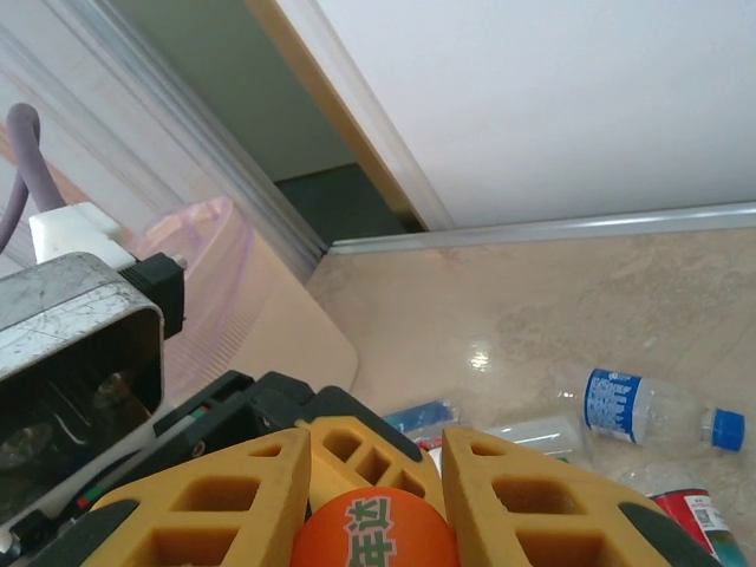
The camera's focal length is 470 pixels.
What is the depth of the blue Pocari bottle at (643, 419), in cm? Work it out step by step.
Actual span ≈ 5.8 cm
Edge pixels: (636, 443), (656, 380)
Apparent span = √((656 − 636)² + (443 − 380)²) = 66 px
Distance = focal length × actual span ÷ apparent span = 470 × 5.8 ÷ 66 = 41.3 cm
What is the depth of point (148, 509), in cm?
6.2
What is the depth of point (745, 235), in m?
0.497
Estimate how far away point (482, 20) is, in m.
0.556
